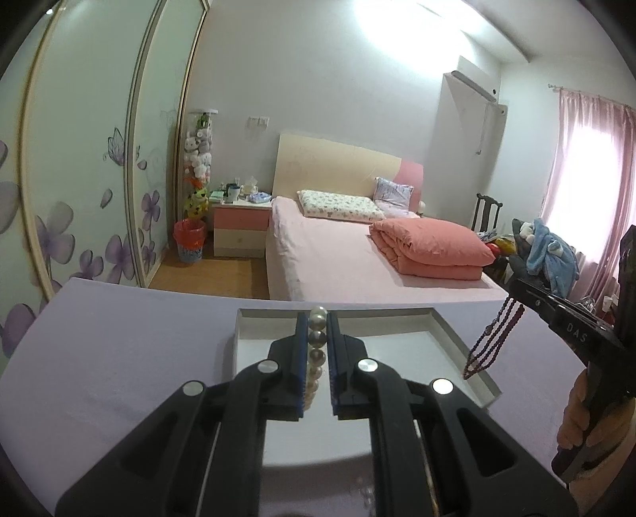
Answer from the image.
Is the gap between the camera and the bedside cabinet at (241, 229) smaller than 54 inches?
no
Let me know the depth of the shallow grey tray at (449, 338). No need to be exact.
about 14 inches
Point (333, 445): less than 17 inches from camera?
yes
Please tell me the depth of the lilac-covered table at (119, 350) as seen from the camera. No need to be exact.
about 9 inches
Depth reading at the pink bed at (358, 255)? No need to be exact.
about 54 inches
Point (483, 387) — depth? No need to be exact.
about 10 inches
Would you say point (369, 201) lies more than 40 inches from where the camera is?
yes
camera to point (420, 396) distance pls
No need to be exact.
about 3 inches
